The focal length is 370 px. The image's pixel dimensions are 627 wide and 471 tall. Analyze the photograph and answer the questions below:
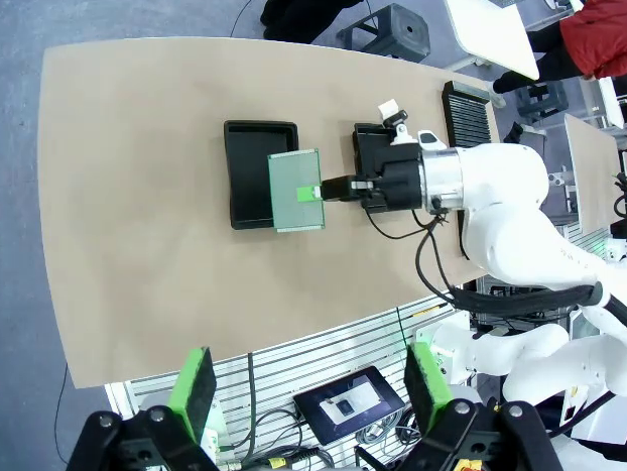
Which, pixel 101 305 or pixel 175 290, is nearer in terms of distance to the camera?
pixel 101 305

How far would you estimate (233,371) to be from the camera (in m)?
0.745

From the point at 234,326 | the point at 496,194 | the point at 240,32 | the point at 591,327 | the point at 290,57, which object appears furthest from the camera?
the point at 591,327

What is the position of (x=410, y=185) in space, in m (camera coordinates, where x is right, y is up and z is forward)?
(0.127, 0.066, 0.459)

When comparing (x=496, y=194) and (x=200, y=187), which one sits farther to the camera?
(x=200, y=187)

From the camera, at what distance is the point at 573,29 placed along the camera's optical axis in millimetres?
1526

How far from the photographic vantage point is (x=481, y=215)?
1.436 ft

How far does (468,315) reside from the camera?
3.649 feet

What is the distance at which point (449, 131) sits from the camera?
35.43 inches

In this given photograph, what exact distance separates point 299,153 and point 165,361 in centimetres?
40.7

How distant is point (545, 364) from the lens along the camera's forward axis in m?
0.673

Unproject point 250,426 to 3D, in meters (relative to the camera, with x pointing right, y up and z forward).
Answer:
(-0.145, -0.441, 0.755)

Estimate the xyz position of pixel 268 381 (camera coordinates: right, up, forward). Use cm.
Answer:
(-10.4, -33.8, 79.2)

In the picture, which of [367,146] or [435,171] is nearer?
[435,171]

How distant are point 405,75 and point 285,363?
767 millimetres

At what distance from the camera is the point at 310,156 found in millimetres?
520

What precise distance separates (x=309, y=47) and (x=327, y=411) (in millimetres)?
824

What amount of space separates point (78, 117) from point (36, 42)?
1.159m

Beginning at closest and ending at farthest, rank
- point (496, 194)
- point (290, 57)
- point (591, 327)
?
point (496, 194)
point (290, 57)
point (591, 327)

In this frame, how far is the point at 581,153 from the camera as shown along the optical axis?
4.660ft

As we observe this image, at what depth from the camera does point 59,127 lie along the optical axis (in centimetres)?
47.8

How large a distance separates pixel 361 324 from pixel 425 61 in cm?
196.8

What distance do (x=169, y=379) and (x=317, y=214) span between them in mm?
481
